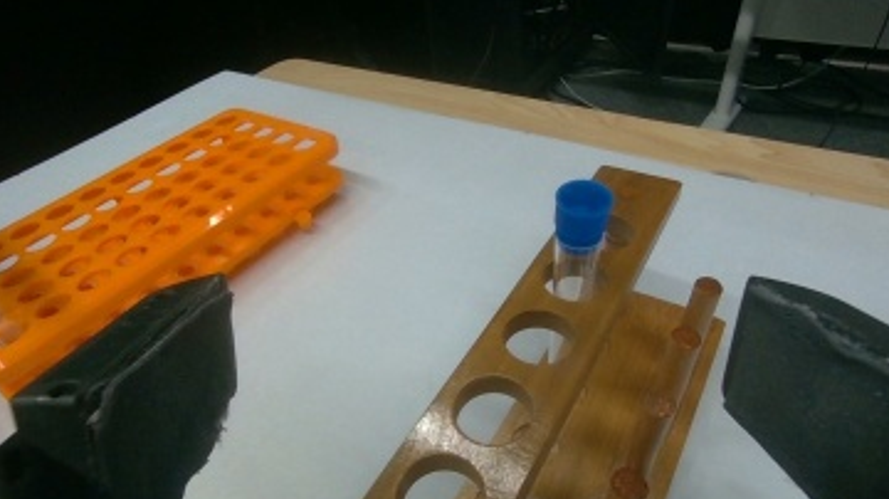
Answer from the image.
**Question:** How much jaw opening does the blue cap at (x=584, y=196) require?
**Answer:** about 0.6 inches

